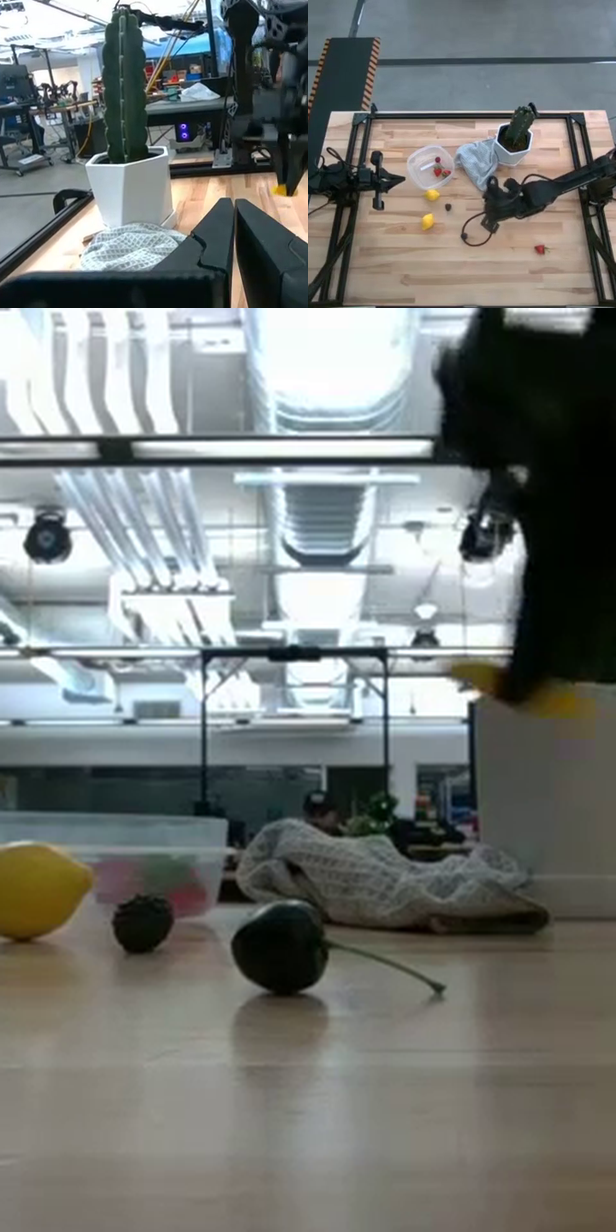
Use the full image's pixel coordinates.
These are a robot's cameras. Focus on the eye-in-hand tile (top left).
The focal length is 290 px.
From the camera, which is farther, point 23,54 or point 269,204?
point 23,54

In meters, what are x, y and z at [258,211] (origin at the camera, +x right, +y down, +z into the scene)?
(0.032, 0.018, 0.087)

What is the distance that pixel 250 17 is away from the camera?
58.9 cm

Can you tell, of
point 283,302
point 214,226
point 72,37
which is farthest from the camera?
point 72,37

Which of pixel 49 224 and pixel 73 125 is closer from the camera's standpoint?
pixel 49 224

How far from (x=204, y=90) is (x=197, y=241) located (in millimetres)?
1206

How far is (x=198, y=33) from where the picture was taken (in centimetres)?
122.9

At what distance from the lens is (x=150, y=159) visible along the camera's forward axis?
0.46 meters

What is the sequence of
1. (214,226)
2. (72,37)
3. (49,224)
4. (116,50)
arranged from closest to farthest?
1. (214,226)
2. (116,50)
3. (49,224)
4. (72,37)

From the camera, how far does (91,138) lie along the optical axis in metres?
3.73

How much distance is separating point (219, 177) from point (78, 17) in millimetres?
4474

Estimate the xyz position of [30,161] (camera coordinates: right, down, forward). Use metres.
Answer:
(-1.437, 0.095, 3.781)

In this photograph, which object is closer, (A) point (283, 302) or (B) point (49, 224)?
(A) point (283, 302)

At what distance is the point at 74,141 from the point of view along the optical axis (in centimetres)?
384.2

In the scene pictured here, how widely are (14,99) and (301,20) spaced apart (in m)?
3.92

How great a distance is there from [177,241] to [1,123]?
4.02 m

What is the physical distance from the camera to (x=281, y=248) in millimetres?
63

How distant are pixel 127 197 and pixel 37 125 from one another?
12.441 feet

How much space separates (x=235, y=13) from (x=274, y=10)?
25.0 centimetres

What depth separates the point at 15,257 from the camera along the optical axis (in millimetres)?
483

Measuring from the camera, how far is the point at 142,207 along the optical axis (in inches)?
18.65

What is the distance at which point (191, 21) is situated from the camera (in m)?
1.19

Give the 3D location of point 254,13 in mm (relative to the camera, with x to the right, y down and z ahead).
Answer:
(207, -293, 586)
